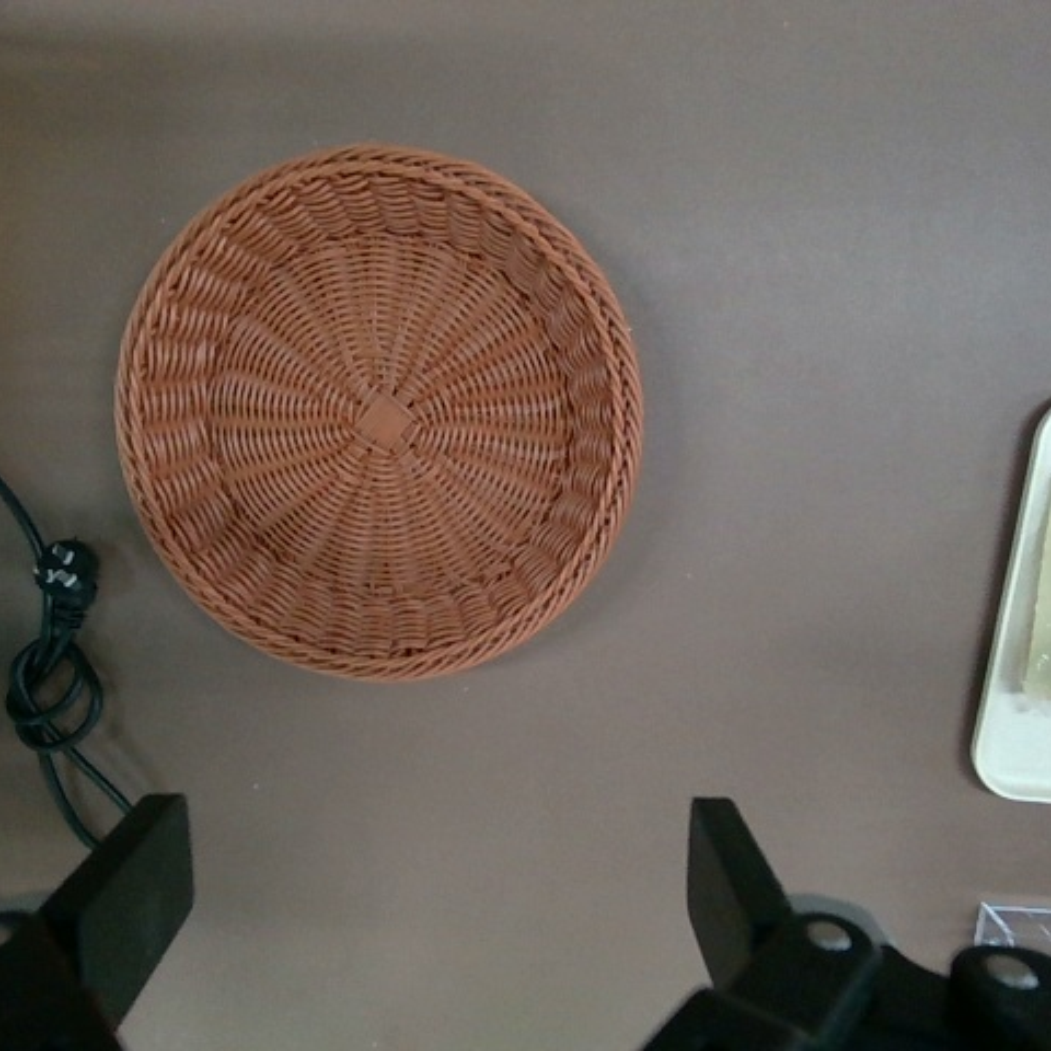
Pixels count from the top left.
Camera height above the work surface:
52 cm
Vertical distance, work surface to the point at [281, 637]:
5 cm
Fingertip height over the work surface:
37 cm
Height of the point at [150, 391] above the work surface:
4 cm
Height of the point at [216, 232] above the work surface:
5 cm
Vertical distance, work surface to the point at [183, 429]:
3 cm
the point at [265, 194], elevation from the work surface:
5 cm
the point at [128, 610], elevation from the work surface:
0 cm
